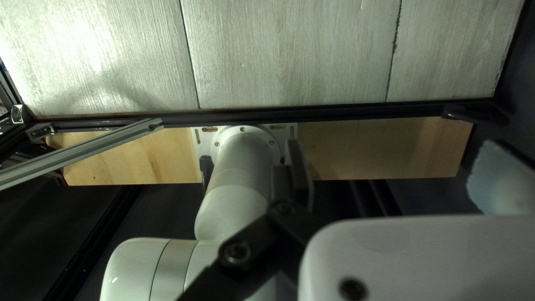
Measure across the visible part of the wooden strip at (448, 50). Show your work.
Real span ~ 15.6 cm
Edge pixels: (395, 50), (507, 50)
Span in pixels = 507 - 395 = 112 px
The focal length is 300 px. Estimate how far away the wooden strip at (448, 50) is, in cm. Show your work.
Depth = focal length * real span / span in pixels = 300 * 15.6 / 112 = 41.8 cm
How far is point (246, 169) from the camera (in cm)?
41.0
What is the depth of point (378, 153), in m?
0.53
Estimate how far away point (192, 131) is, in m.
0.53
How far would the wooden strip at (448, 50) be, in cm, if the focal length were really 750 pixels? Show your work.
Depth = focal length * real span / span in pixels = 750 * 15.6 / 112 = 104.5 cm
